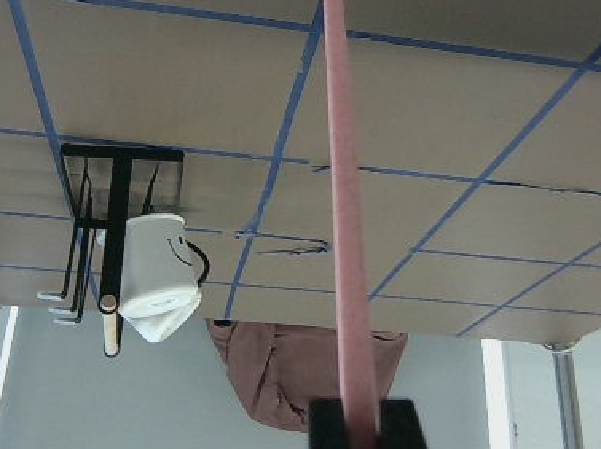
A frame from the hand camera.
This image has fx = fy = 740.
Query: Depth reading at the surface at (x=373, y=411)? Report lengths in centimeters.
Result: 15.8 centimeters.
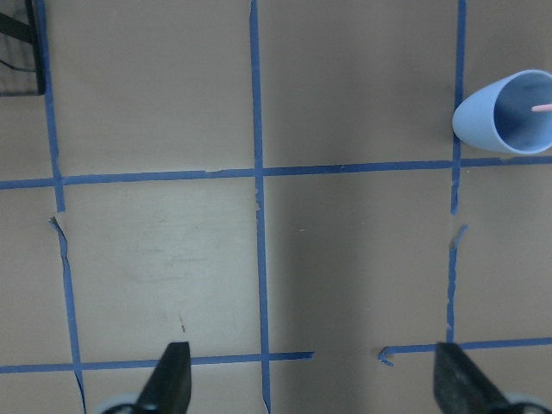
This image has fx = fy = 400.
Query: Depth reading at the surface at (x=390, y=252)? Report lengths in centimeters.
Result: 49.7 centimeters.
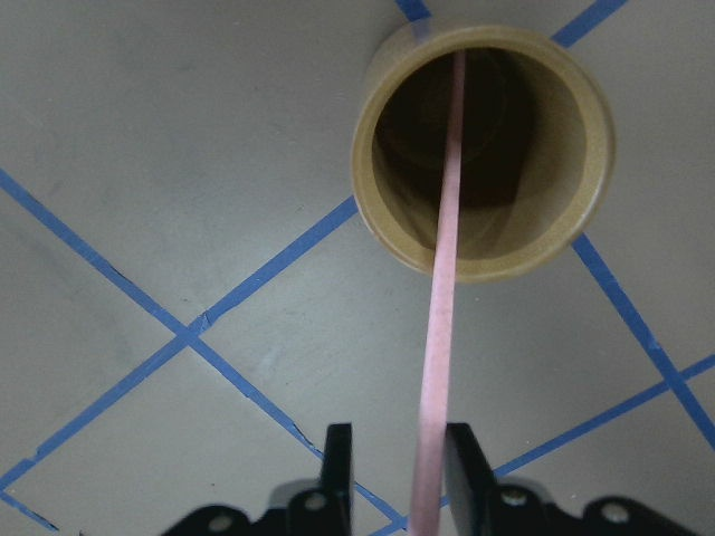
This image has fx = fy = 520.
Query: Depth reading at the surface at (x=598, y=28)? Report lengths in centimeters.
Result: 25.7 centimeters.
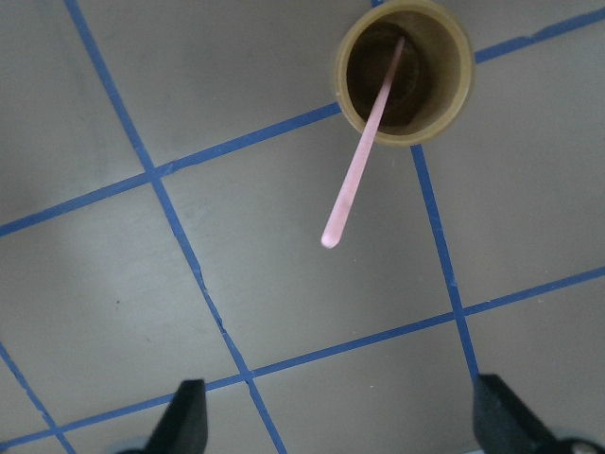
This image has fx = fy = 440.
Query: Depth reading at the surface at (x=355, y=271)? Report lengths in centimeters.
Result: 43.9 centimeters.
